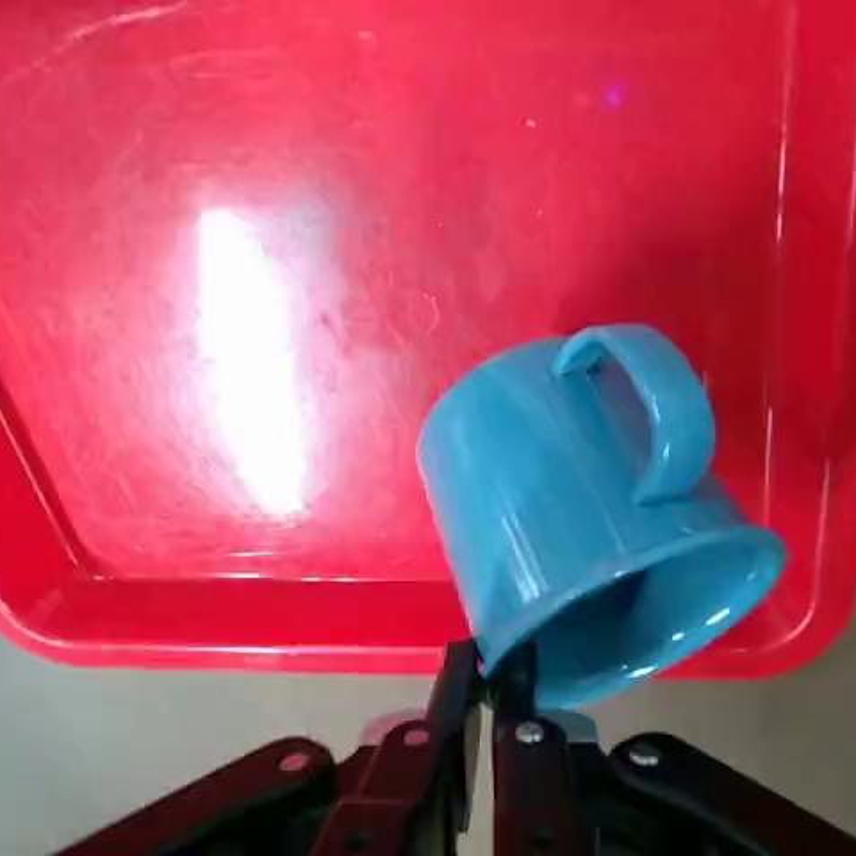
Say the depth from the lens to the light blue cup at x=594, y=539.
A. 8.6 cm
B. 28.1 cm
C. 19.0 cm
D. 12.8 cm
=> D
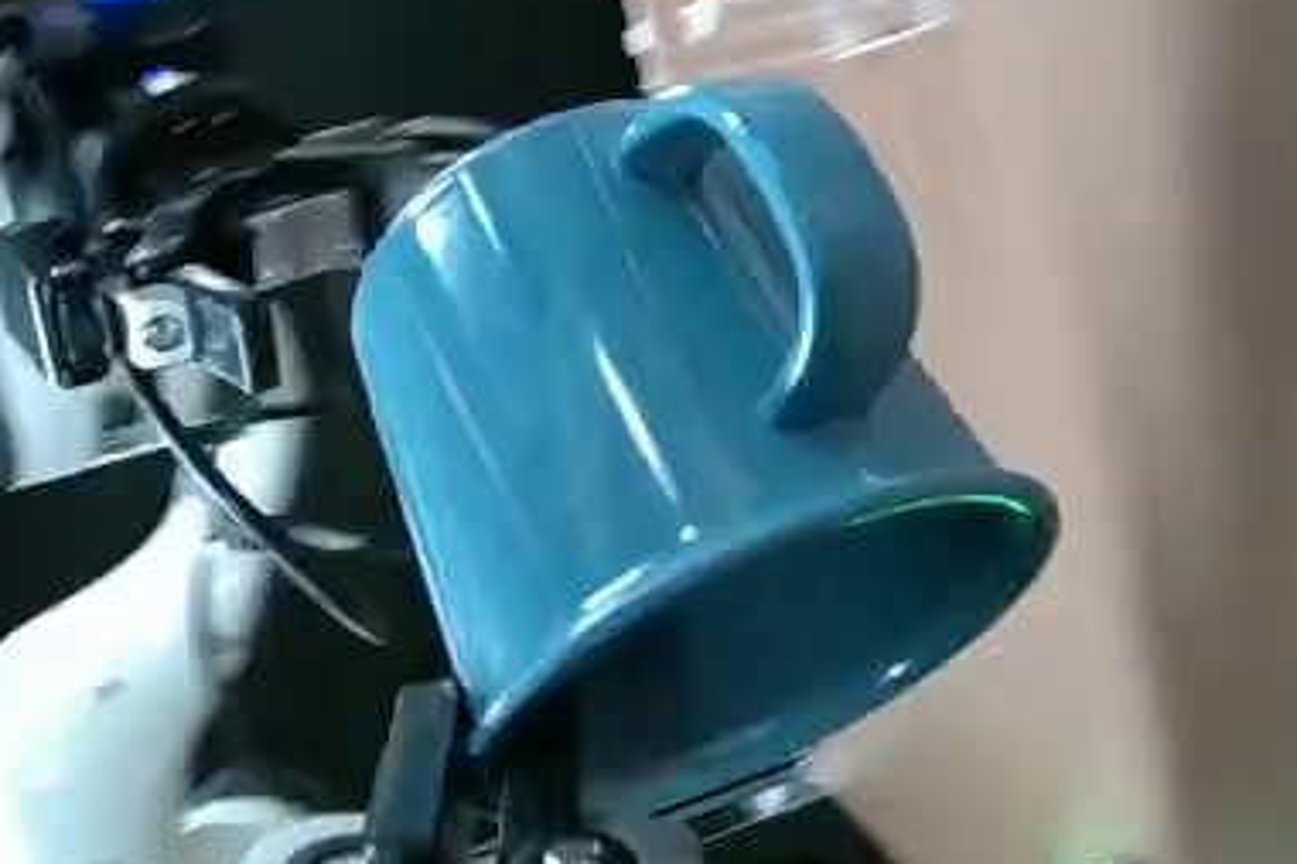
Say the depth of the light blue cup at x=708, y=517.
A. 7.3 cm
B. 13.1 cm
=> B
